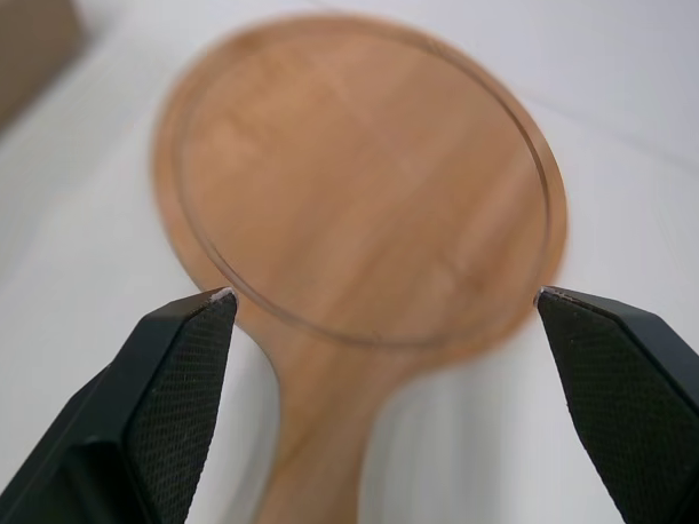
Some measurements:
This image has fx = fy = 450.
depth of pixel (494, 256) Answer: 7.7 inches
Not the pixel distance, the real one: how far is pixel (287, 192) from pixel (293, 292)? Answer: 1.8 inches
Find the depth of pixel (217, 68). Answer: 8.4 inches
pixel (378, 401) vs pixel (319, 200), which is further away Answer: pixel (319, 200)
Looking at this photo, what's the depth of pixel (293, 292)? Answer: 6.8 inches
